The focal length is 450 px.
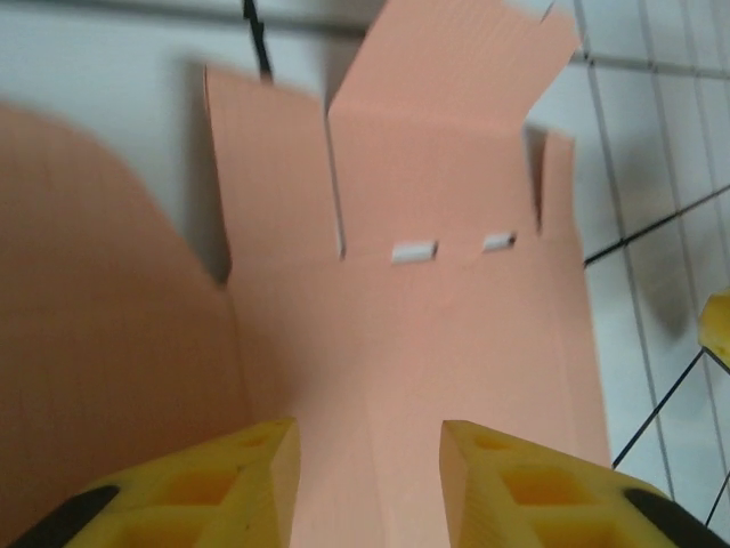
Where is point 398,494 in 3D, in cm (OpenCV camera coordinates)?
(1.1, 6.5, 13.3)

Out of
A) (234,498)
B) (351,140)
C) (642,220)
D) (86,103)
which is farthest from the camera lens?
(642,220)

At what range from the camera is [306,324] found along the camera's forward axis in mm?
118

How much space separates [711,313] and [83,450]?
25.9cm

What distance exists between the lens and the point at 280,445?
0.077 meters

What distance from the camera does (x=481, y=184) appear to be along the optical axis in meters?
0.171

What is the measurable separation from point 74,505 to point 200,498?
0.062 feet

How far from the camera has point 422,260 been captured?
0.147 metres

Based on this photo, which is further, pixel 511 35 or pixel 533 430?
pixel 533 430

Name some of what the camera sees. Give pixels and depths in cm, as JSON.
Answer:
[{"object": "paper box", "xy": [434, 331], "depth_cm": 14.8}]

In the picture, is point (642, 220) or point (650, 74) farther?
point (650, 74)

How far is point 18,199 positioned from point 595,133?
250mm

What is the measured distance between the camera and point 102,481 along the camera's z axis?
0.066 metres

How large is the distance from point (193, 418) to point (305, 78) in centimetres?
9.2

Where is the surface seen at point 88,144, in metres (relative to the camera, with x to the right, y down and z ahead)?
(-0.055, -0.027, 0.090)

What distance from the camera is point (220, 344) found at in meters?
0.103

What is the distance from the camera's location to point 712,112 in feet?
1.259

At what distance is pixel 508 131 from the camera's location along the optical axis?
0.601ft
